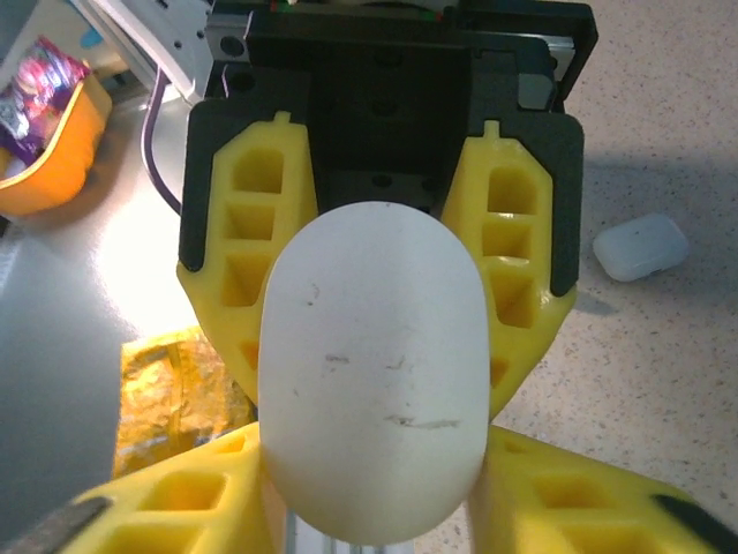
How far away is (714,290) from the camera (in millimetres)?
317

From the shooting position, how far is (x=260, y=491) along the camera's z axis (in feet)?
0.223

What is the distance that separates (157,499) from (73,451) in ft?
1.432

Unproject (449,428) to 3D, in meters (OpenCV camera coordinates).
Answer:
(0.013, 0.024, 0.074)

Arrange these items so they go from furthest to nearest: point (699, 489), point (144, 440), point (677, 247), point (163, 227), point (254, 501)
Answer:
1. point (163, 227)
2. point (144, 440)
3. point (677, 247)
4. point (699, 489)
5. point (254, 501)

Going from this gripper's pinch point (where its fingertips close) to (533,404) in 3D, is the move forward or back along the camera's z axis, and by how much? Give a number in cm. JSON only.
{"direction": "forward", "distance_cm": 22.4}

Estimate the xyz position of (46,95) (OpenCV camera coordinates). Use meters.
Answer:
(-0.455, -0.262, 0.628)

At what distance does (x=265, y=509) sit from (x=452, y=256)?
0.052 meters

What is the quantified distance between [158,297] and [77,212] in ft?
0.757

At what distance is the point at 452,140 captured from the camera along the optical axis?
11.4 cm

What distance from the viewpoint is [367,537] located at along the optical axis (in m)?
0.077

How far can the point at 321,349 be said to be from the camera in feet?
0.250

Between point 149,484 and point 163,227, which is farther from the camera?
point 163,227

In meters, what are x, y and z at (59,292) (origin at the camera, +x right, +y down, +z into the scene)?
(-0.368, 0.013, 0.528)

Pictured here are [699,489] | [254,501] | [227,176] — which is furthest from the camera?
[699,489]

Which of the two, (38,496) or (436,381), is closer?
(436,381)

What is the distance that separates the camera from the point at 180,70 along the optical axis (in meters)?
0.328

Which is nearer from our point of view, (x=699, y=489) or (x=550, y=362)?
(x=699, y=489)

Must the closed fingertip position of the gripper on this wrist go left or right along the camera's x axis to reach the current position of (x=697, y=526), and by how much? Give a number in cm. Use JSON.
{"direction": "right", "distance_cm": 3.9}

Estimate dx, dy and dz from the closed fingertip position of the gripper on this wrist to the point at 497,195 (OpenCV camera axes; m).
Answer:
(0.027, -0.054, 0.009)

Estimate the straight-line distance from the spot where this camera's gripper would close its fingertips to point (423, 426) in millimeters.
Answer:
23

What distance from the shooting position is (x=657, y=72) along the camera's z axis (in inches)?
16.69

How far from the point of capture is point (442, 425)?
0.243ft

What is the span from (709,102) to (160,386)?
0.540 metres

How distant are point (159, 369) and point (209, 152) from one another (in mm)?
357

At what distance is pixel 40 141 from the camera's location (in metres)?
0.624

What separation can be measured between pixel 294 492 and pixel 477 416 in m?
0.034
